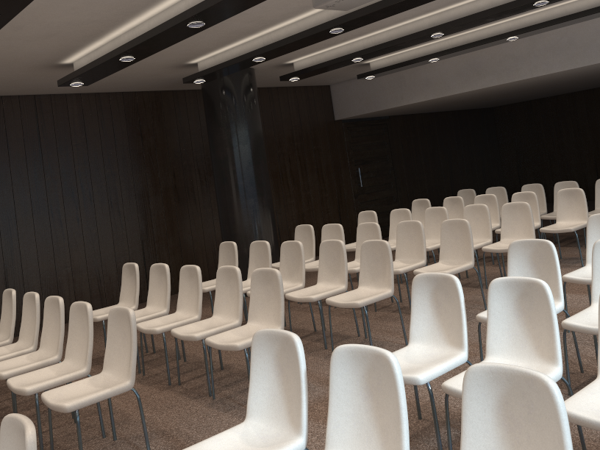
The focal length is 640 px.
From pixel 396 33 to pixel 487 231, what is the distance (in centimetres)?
261

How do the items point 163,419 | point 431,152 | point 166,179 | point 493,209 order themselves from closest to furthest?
point 163,419 < point 493,209 < point 166,179 < point 431,152

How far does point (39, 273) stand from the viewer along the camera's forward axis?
8842 millimetres

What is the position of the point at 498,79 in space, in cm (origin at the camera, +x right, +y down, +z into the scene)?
(301, -218, 951)

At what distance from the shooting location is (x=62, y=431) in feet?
16.2

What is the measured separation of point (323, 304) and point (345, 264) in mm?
1743

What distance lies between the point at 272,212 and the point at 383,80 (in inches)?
144

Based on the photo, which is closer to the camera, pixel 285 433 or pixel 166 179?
pixel 285 433

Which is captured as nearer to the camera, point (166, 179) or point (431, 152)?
point (166, 179)

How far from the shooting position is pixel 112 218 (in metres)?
9.49

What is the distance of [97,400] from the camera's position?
4041mm

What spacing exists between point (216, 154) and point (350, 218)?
4.24m

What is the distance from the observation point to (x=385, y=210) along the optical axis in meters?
13.2

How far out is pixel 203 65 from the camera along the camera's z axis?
793 cm

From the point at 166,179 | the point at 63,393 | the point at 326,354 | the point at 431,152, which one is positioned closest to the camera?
the point at 63,393

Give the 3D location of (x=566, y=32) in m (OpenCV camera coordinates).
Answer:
(3.69, -2.64, 8.58)

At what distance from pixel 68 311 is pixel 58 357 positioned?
417cm

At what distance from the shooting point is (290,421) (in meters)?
3.06

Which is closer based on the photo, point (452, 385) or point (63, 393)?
point (452, 385)

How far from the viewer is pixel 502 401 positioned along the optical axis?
224 cm

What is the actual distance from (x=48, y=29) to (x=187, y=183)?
16.1 feet

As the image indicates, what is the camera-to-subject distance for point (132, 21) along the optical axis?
562cm

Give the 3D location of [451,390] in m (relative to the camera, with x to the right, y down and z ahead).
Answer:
(0.75, 0.80, 3.30)
